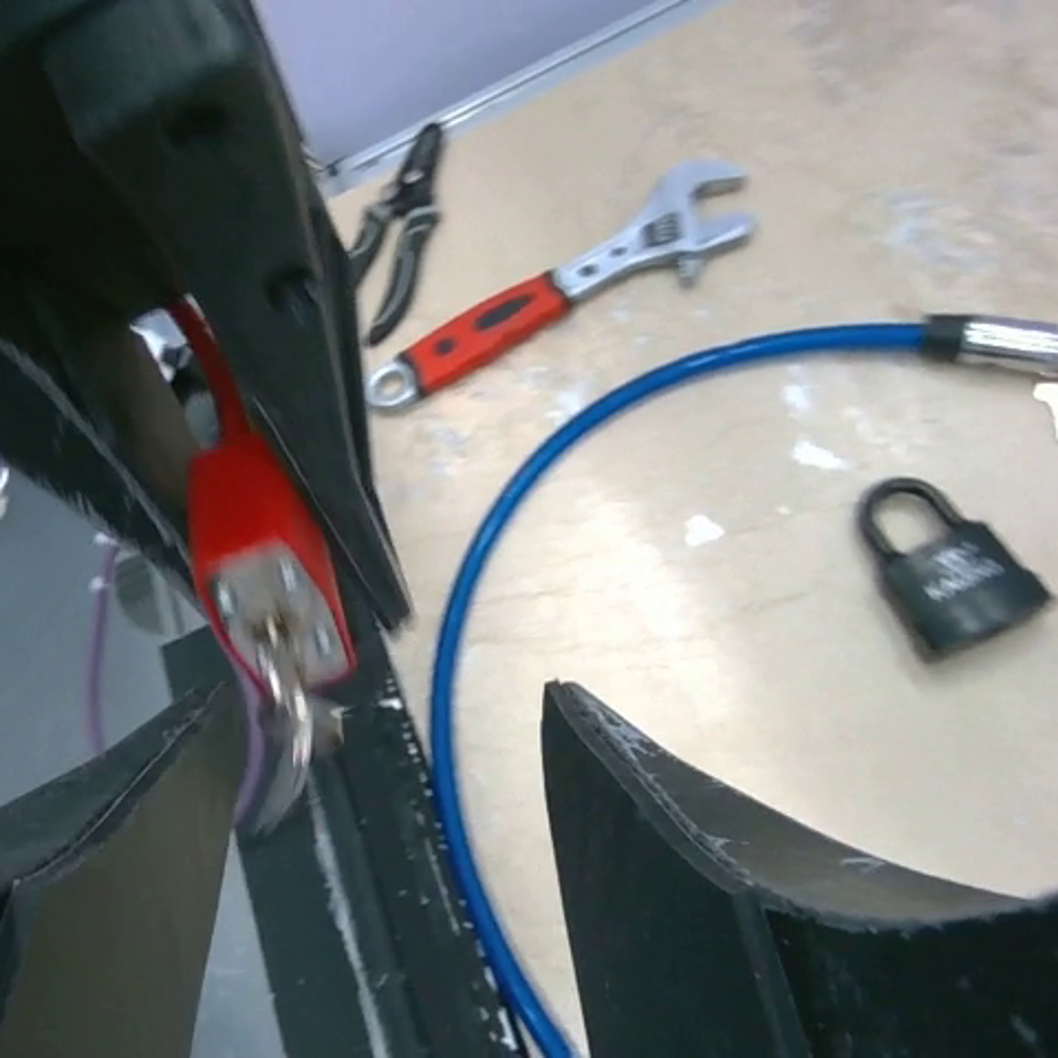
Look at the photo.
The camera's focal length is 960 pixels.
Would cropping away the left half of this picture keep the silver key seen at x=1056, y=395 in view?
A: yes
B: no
A
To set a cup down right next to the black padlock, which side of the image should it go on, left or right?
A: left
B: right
B
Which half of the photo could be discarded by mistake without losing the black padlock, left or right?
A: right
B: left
B
